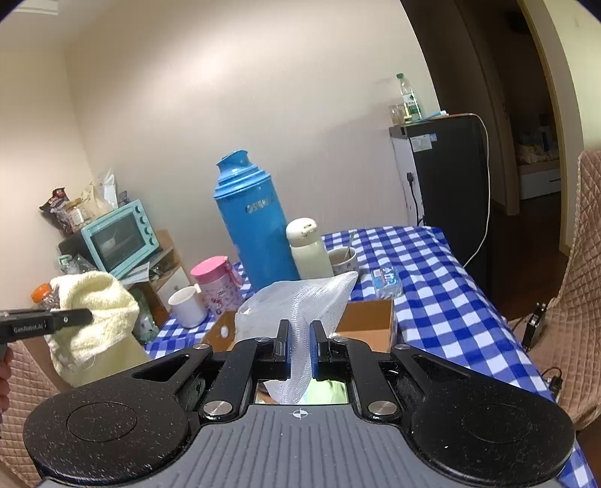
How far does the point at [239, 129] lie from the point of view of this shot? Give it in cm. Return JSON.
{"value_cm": 116.6}
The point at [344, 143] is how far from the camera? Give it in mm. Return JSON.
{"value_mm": 1144}
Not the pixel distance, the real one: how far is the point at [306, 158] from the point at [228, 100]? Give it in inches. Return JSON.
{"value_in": 18.1}
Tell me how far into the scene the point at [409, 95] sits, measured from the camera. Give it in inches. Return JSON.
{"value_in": 37.8}
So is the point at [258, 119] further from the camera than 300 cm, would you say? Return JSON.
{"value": false}
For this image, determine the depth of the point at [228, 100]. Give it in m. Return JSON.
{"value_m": 1.110}
